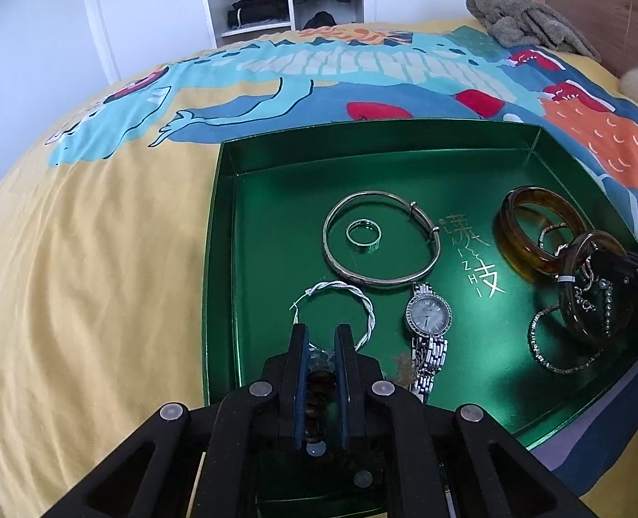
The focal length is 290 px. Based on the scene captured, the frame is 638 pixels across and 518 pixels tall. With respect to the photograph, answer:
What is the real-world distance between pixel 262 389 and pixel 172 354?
8.6cm

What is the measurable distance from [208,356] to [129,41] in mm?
2369

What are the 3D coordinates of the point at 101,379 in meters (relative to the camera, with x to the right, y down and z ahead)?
(-0.127, 0.071, 0.122)

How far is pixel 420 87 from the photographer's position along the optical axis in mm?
292

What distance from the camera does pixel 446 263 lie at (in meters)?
0.155

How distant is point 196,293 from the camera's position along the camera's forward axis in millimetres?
155

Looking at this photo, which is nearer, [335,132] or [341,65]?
[335,132]

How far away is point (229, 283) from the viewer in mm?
149

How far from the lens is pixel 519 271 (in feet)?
0.485

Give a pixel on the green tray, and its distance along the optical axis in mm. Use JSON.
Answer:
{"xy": [220, 228], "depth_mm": 154}

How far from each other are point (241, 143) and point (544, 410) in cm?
25.2

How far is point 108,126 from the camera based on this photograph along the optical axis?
0.340 m

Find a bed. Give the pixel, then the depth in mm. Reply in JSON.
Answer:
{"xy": [79, 265], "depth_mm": 171}

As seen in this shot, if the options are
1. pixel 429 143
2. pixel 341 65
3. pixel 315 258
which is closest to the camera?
pixel 315 258

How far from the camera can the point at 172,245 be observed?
0.579ft

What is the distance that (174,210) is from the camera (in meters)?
0.197

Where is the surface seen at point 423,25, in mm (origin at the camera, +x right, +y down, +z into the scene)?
(356, -799, 698)

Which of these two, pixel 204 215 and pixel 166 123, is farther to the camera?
pixel 166 123

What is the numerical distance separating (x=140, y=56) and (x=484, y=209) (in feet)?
7.674
